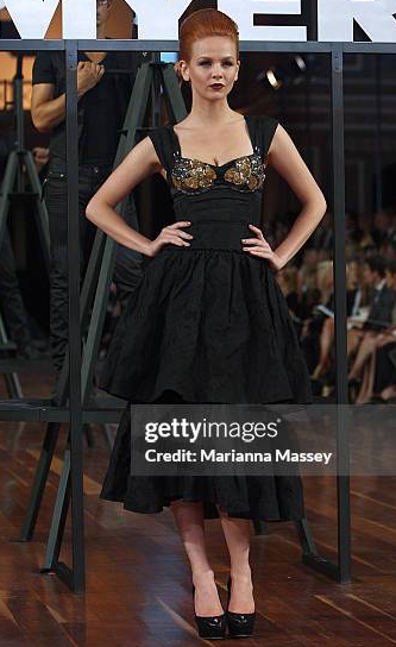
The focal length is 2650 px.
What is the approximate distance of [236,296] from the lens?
5.91 meters

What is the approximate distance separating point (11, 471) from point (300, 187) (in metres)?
5.05

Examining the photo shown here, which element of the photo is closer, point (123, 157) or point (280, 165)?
point (280, 165)

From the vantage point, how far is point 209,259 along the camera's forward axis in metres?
5.96

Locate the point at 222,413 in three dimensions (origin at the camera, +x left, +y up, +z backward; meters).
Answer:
(-0.06, -0.20, -5.90)

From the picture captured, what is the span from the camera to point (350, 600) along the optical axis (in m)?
6.67

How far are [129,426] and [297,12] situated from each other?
1368 millimetres

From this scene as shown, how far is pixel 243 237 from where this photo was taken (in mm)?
6028

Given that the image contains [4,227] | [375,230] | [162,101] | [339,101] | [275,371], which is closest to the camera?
[275,371]

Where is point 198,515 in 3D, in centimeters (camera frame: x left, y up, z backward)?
(0, -43, -599)

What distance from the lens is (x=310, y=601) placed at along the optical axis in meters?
6.67

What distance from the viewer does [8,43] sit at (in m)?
6.62

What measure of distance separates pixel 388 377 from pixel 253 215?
29.1 ft

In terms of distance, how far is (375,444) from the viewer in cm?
1278

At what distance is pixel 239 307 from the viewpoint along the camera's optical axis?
5911 mm

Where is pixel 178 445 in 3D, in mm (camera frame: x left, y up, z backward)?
(43, -276, -6005)

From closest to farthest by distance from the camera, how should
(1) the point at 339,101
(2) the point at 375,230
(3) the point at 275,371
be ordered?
1. (3) the point at 275,371
2. (1) the point at 339,101
3. (2) the point at 375,230

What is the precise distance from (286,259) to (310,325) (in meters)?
10.6

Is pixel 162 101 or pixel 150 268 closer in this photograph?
pixel 150 268

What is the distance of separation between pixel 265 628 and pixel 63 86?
9.88 ft

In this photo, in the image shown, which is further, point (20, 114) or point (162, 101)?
point (20, 114)

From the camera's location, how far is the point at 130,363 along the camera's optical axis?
236 inches

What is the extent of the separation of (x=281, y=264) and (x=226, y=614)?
808 mm
